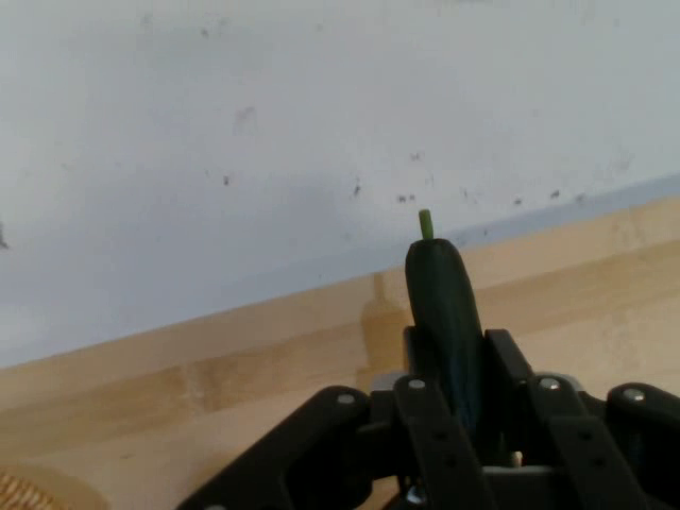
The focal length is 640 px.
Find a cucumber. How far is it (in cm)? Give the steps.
Location: (438, 282)
Endpoints: (417, 330), (478, 315)
Size in pixels = √((478 - 417)² + (330 - 315)²) = 63 px
Physical size ≈ 1.8 cm
Distance = focal length × physical size / size in pixels = 640 × 1.8 / 63 = 18.3 cm
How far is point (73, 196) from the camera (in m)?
0.34
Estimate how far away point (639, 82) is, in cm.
32.9
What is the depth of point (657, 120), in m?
0.32
